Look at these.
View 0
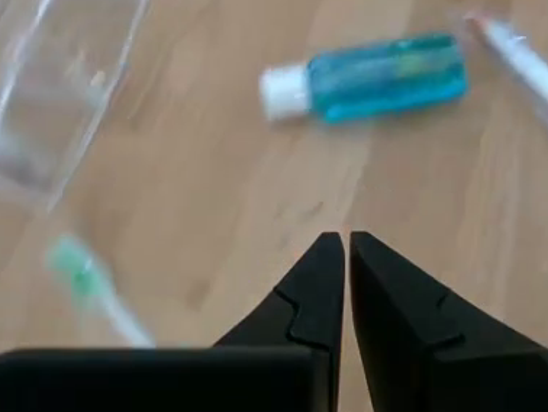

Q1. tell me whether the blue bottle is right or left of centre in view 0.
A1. Right

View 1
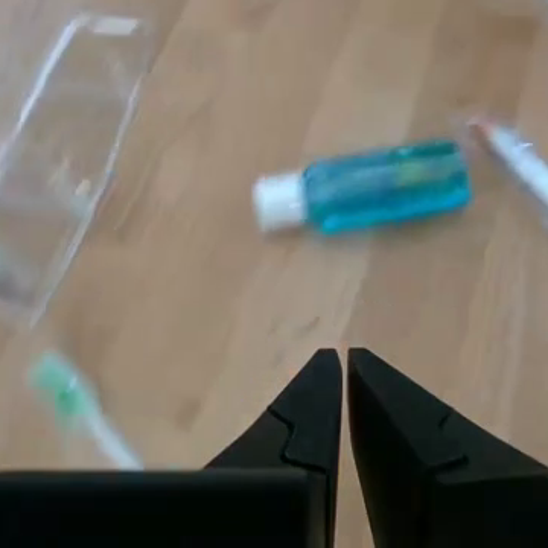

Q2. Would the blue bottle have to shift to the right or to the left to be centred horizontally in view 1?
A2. Left

